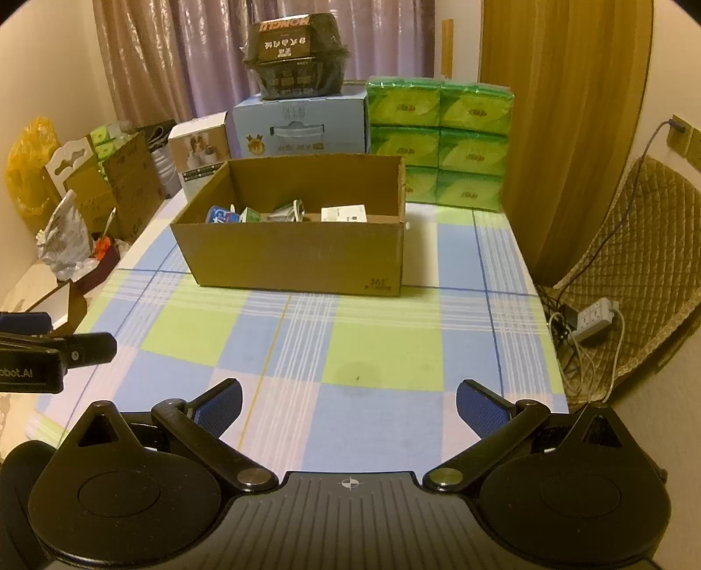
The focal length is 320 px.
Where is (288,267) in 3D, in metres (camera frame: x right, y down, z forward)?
(-0.086, -0.050, 0.452)

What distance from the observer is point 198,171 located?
2.104 ft

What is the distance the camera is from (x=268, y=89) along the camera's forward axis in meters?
0.531

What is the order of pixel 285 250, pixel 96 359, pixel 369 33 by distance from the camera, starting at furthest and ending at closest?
pixel 369 33, pixel 285 250, pixel 96 359

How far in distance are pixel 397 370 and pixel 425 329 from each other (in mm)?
75

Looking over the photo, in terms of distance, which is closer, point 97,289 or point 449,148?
point 449,148

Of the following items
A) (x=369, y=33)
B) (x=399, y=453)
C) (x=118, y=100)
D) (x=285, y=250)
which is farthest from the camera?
(x=118, y=100)

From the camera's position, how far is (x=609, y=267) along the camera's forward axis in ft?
2.250

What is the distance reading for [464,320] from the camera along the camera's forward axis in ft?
1.441

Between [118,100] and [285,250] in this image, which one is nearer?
[285,250]

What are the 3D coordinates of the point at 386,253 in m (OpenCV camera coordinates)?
(0.047, -0.063, 0.413)

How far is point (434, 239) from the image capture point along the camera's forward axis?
56.2cm

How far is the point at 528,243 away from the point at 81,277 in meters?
1.538

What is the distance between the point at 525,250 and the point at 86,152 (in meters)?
1.970

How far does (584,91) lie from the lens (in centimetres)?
53.2

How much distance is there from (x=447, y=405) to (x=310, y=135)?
53.6 centimetres

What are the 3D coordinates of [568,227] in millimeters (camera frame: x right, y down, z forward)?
(684, -236, 843)

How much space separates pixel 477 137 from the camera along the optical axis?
50.4cm

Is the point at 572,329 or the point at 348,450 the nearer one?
the point at 348,450

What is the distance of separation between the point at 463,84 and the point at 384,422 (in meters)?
0.550

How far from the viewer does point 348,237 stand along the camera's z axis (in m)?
0.401

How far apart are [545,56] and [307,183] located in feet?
2.126

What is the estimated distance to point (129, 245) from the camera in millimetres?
1077
